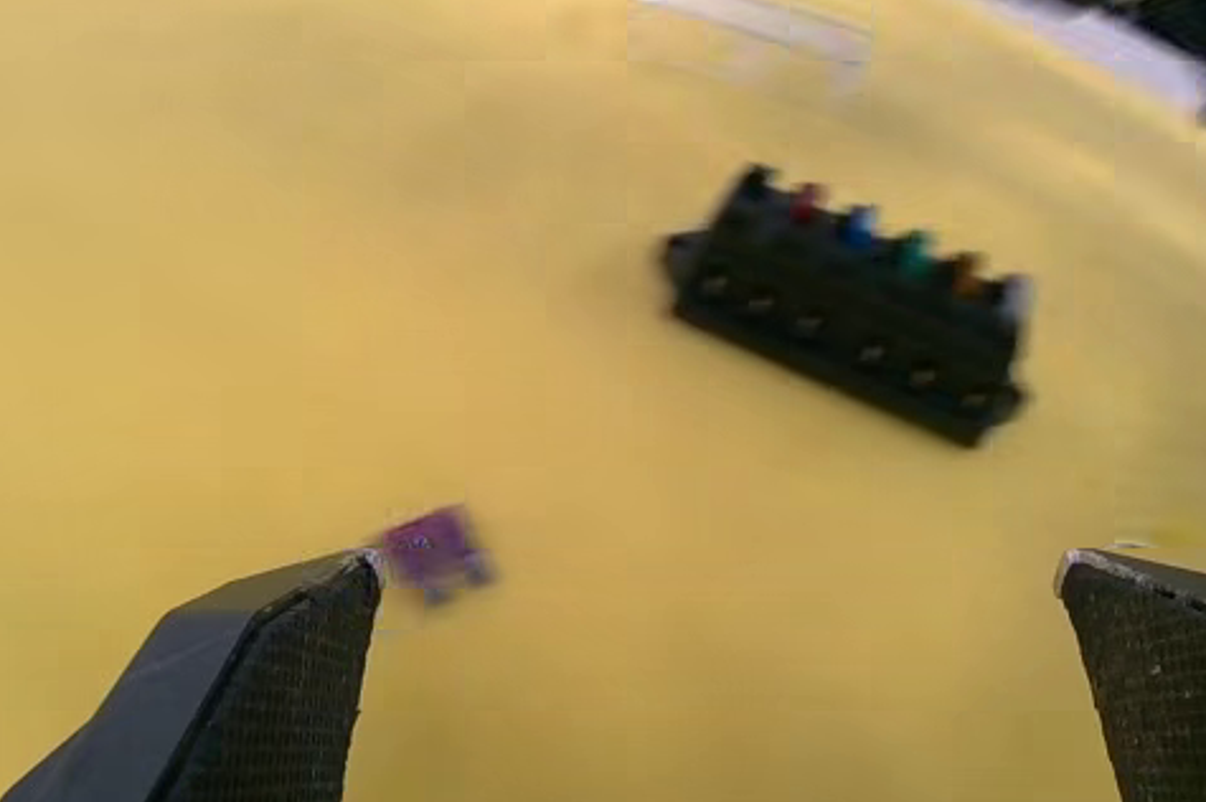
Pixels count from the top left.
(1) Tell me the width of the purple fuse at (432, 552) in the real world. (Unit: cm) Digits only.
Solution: 1.7
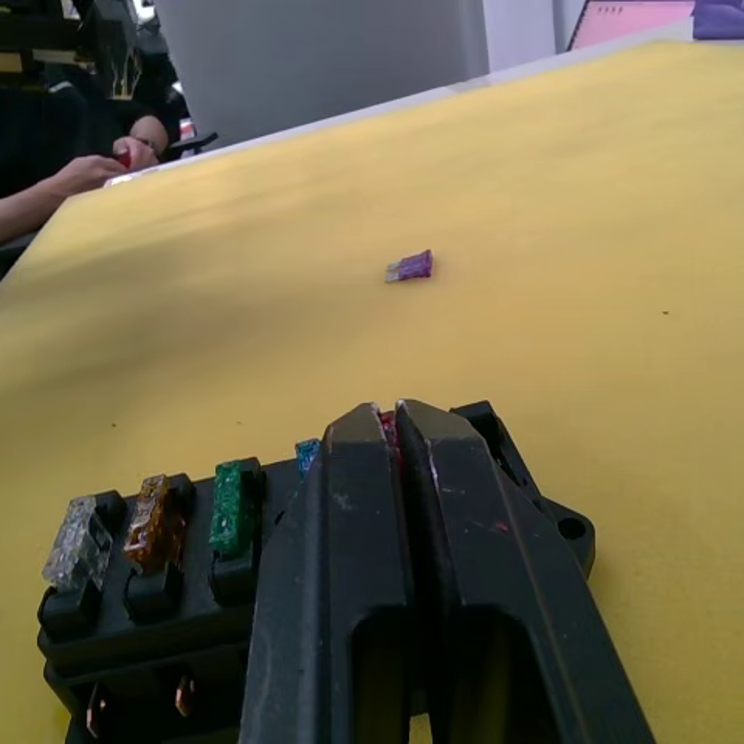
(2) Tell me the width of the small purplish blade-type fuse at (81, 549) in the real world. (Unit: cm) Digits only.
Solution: 1.1
